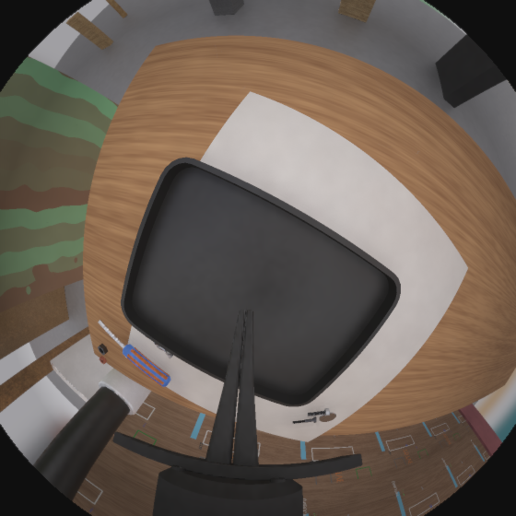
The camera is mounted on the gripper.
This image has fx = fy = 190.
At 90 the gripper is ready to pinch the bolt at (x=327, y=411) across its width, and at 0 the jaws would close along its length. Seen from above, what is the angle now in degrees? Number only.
6
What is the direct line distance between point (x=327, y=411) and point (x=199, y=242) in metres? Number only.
0.254
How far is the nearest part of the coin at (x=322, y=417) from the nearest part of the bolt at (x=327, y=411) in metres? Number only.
0.006
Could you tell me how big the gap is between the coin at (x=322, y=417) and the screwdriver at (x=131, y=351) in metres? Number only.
0.208
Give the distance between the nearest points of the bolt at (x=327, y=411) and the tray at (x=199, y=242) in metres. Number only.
0.038
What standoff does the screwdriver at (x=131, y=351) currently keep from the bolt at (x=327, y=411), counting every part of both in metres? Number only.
0.181
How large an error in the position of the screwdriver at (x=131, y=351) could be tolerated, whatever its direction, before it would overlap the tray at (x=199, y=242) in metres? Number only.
0.048
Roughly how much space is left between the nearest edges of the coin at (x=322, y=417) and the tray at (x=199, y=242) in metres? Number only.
0.063
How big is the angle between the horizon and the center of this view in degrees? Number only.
78
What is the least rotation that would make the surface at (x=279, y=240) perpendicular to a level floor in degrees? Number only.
90
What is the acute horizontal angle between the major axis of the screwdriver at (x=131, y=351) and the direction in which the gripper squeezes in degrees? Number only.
36
